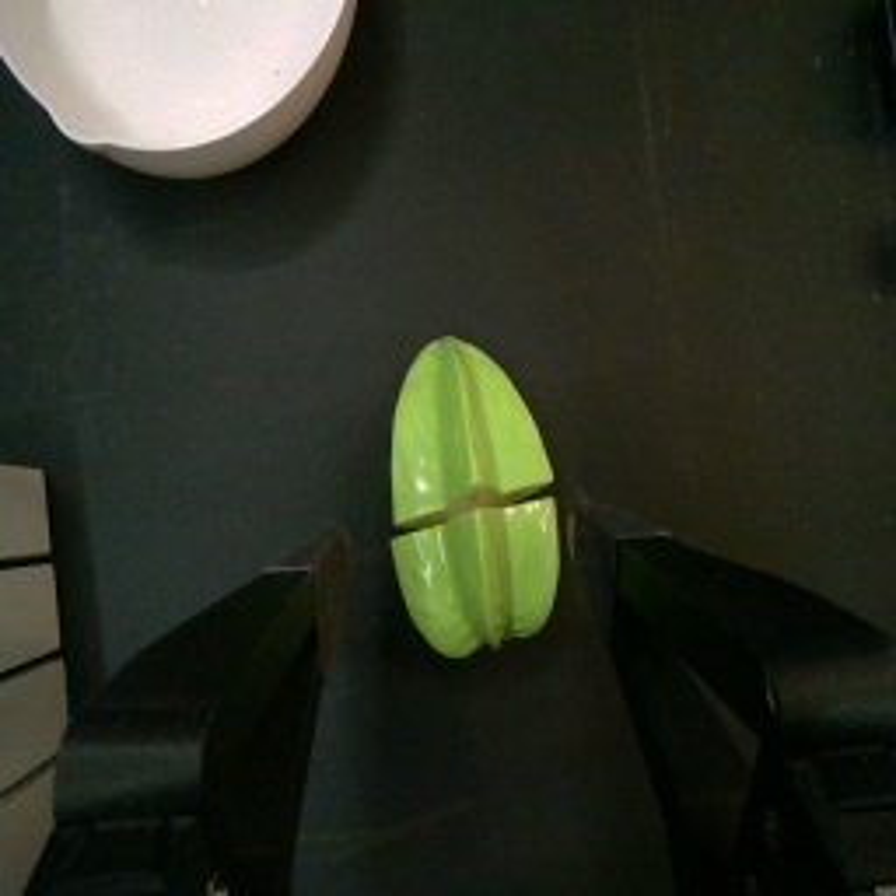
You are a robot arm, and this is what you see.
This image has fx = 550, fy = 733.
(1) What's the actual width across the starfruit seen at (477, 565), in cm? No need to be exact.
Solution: 5 centimetres.
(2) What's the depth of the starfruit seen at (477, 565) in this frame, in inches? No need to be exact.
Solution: 6 inches.
